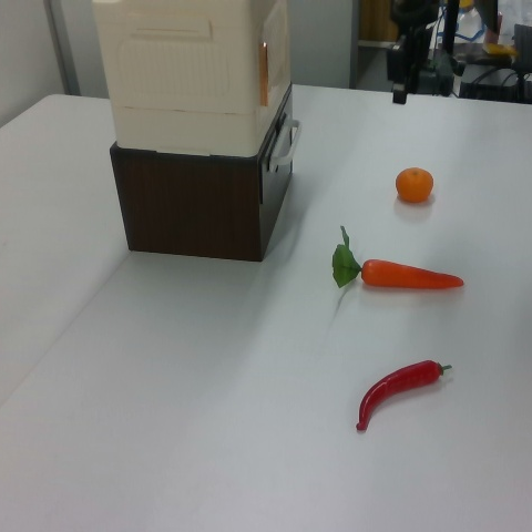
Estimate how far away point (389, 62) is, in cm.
102.8
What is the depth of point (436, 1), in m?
0.997
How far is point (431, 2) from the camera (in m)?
0.992
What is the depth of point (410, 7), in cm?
99.4
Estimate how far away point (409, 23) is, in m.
1.007
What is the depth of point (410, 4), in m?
0.992
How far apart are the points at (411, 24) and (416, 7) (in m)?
0.026
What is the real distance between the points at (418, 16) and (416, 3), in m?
0.018
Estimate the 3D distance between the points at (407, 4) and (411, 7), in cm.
0.7
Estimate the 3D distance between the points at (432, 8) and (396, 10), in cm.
5.3
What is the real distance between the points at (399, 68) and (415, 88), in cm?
10.1
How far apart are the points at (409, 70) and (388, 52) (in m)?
0.058
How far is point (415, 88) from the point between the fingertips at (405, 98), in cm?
2.6
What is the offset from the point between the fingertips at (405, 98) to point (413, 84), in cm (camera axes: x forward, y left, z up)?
0.4, -1.5, 2.3
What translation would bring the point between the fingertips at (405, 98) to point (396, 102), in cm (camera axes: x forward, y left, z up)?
-1.8, 1.8, -1.2
